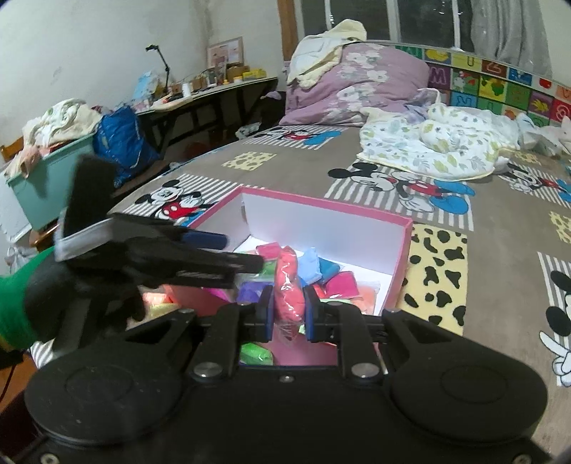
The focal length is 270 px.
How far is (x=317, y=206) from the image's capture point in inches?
14.98

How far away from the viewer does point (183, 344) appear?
69 millimetres

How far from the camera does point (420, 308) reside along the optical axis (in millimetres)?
325

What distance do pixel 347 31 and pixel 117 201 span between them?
57.51 inches

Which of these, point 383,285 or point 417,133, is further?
point 417,133

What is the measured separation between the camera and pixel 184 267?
17.3cm

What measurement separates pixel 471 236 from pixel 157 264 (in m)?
0.518

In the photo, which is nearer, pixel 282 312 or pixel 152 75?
pixel 282 312

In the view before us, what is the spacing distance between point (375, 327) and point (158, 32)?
2.258 meters

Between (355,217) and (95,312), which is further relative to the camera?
(355,217)

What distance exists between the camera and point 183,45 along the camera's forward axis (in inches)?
64.37

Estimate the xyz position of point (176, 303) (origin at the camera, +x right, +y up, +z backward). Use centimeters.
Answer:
(-14.7, -9.7, -32.6)

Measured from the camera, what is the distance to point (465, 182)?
23.43 inches

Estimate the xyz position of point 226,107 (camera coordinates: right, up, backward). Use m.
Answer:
(-0.525, 1.065, -2.089)

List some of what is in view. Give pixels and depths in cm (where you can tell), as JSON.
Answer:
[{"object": "desk", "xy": [200, 96], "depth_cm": 126.8}, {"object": "teal bin", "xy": [46, 178]}, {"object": "box", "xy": [321, 209], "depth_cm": 37.7}, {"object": "pink clay packet", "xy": [287, 289], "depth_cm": 12.3}]

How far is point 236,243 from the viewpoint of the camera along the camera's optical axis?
46.8 cm

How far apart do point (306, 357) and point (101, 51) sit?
202.0cm

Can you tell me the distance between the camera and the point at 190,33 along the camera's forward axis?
64.50 inches
